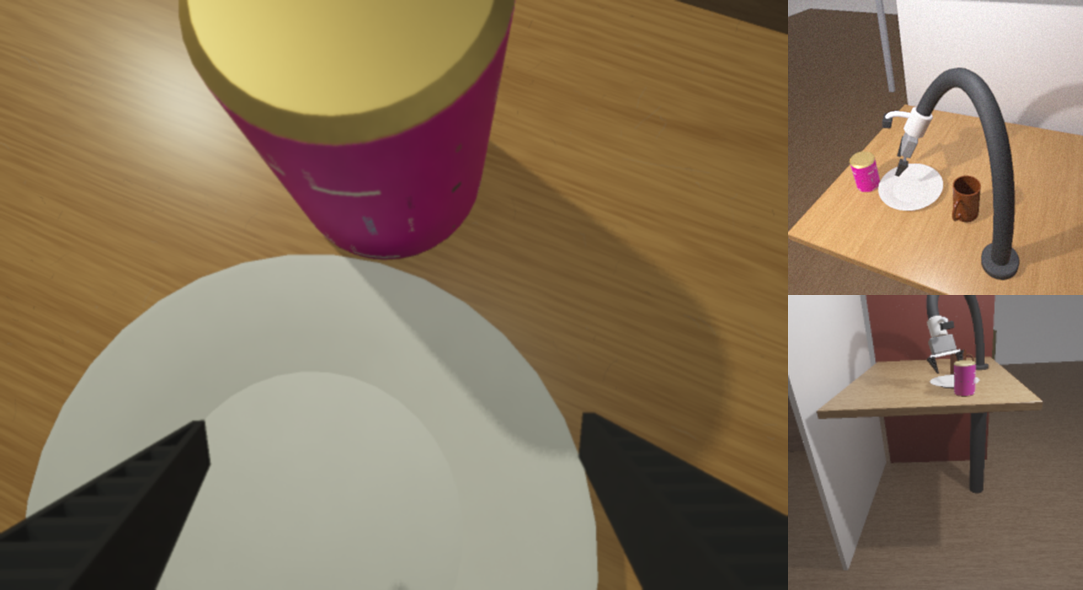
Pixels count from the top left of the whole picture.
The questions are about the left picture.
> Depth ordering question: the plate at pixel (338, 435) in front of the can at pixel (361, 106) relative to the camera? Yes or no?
no
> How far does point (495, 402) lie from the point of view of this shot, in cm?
about 18.8 cm
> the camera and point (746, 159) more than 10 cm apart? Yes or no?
yes
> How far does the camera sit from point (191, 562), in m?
about 0.197 m
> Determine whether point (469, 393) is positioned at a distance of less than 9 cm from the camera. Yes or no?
no
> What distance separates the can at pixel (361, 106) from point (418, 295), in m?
about 0.095 m
